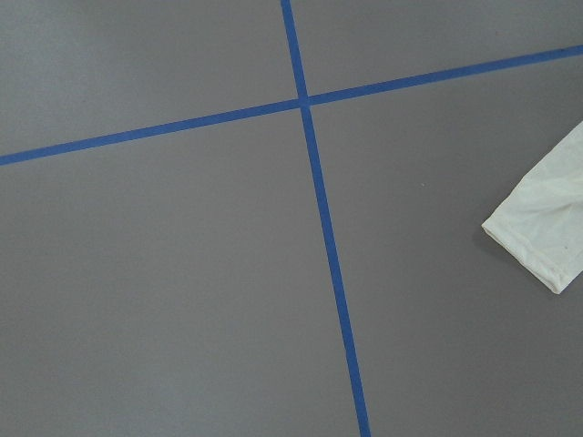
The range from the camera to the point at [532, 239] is 16.0in.
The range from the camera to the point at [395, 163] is 16.7in.
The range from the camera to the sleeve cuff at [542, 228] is 16.0in.
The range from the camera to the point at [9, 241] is 17.3in.
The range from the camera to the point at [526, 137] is 16.5in.
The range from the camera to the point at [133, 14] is 17.7in.
